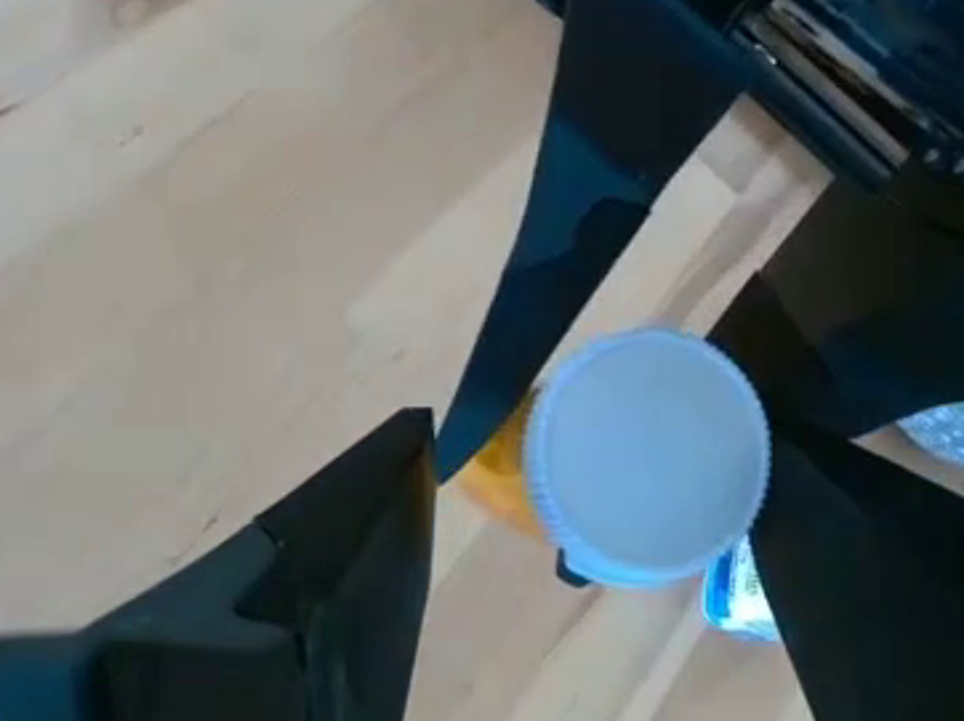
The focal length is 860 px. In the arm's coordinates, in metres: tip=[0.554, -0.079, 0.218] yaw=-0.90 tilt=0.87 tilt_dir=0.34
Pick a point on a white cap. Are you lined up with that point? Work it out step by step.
White cap: at (651, 434)
Going straight down, the gripper lands at: (315, 625)
Offset right in the picture: about -0.001 m
Offset up in the picture: about -0.002 m
Picture right, in the arm's axes = (cos(yaw), sin(yaw)) = (cos(-0.90), sin(-0.90)) = (0.622, -0.783)
Picture up, in the arm's axes = (-sin(yaw), cos(yaw)) = (0.783, 0.622)
Move = offset right * picture right + offset up * picture up = -0.001 * (0.622, -0.783) + (-0.002) * (0.783, 0.622) = (-0.002, 0.000) m
New position = tip + move = (0.554, -0.079) + (-0.002, 0.000) = (0.552, -0.079) m
Length of the move = sqrt((-0.002)^2 + 0.000^2) = 0.002 m
Lined up (within 0.02 m)? 0.002 < 0.02, so yes
